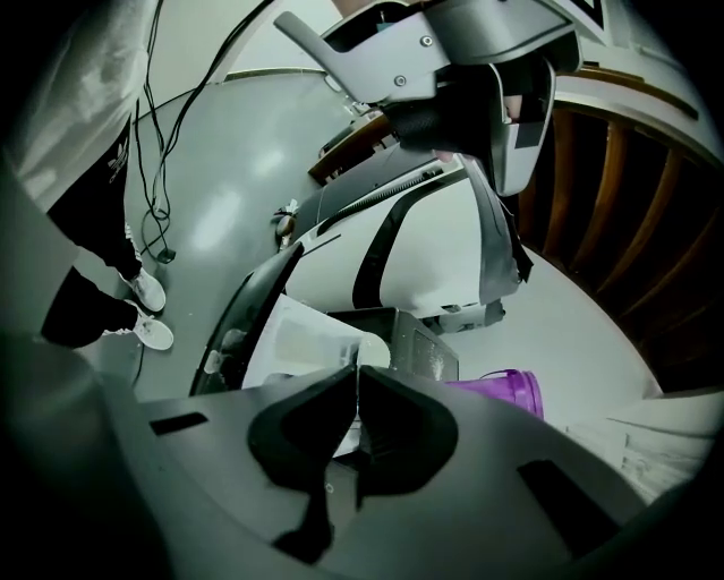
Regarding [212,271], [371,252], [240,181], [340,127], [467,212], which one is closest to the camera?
[467,212]

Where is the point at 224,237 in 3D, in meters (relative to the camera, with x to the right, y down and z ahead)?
(-0.716, -0.270, 0.727)

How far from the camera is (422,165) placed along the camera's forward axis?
42.3 cm

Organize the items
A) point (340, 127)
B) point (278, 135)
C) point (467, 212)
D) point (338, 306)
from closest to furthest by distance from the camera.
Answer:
point (467, 212) < point (338, 306) < point (278, 135) < point (340, 127)

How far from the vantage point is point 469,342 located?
1.316 m

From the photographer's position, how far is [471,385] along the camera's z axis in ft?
0.650

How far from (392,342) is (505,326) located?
4.935 feet

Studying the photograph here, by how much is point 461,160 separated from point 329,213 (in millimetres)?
489

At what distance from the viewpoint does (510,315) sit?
115.1 cm

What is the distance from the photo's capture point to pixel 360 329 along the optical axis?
253mm

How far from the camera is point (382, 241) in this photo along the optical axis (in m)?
0.466

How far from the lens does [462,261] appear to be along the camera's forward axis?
371mm

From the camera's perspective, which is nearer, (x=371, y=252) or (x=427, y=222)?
(x=427, y=222)

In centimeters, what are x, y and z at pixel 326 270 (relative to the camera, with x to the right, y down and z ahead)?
(-12.1, -6.8, 57.8)

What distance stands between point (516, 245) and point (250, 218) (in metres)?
1.244

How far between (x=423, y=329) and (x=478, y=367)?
4.544ft

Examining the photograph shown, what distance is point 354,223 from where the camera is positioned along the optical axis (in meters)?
0.528

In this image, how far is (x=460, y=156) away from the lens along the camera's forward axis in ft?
1.193

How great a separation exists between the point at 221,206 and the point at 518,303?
2.175 meters

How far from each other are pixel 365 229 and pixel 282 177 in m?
1.023

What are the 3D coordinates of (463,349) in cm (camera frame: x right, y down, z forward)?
(88.7, 52.4, 133.0)

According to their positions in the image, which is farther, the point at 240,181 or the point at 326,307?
the point at 240,181
